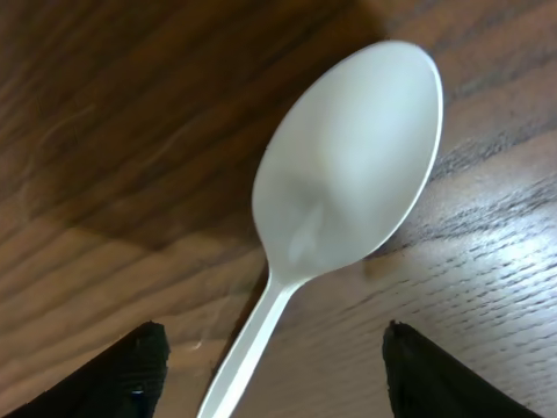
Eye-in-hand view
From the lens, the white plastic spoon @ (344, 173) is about 0.092 m away.
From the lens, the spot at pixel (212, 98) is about 0.097 m away.
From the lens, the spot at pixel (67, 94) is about 0.101 m away.
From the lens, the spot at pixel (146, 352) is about 0.082 m away.
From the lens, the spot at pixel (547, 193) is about 0.097 m away.
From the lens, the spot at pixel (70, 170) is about 0.110 m away.
